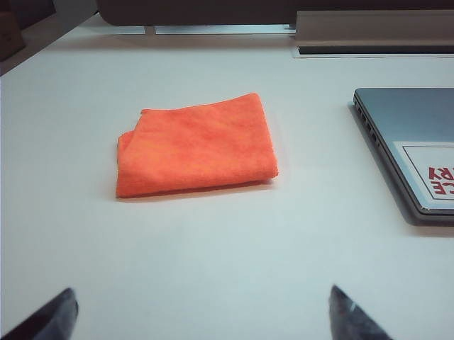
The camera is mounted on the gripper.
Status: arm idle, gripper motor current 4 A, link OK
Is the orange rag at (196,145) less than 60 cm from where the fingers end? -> yes
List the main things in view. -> Cloth, laptop-like device, table, gripper tips
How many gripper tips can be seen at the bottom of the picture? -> Two
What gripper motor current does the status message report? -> 4 A
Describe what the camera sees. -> A folded orange cloth lies on a pale, smooth tabletop. A closed dark laptop-like device with a label on top is partly visible at the right edge. Dark objects line the far edge of the table, and two blurry dark gripper tips show at the bottom.
